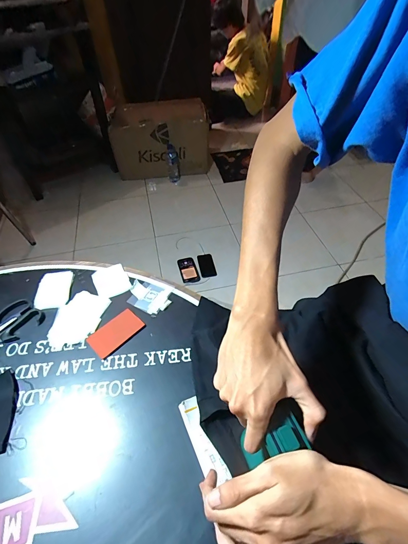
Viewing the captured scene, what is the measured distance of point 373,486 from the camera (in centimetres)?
25.1

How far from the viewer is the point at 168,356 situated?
0.46 meters

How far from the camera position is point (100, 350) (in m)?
0.47

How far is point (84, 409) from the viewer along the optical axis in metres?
0.41

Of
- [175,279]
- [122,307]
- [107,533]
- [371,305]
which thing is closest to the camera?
[107,533]

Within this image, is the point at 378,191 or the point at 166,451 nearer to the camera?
the point at 166,451

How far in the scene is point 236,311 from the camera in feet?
1.12

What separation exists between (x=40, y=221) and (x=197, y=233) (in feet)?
2.77

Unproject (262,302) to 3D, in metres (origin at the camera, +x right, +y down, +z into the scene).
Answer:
(0.067, 0.035, 0.335)

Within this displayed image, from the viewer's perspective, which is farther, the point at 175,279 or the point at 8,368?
the point at 175,279

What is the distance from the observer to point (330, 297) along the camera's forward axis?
0.53 metres

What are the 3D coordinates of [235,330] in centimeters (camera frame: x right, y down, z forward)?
(3.6, 6.8, 33.6)

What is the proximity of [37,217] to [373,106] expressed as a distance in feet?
5.54

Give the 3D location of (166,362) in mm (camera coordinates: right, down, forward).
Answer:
(-58, 141, 452)

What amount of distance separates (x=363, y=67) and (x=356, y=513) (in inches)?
14.94

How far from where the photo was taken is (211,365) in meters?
0.43

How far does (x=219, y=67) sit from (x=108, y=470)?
2.81m

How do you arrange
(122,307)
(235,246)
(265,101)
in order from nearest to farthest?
1. (122,307)
2. (235,246)
3. (265,101)

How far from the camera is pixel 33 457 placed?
371 millimetres

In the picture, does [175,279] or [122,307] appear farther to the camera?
[175,279]

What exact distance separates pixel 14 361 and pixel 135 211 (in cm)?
128.8

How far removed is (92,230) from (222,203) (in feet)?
2.34

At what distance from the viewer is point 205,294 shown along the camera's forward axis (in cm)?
120.8
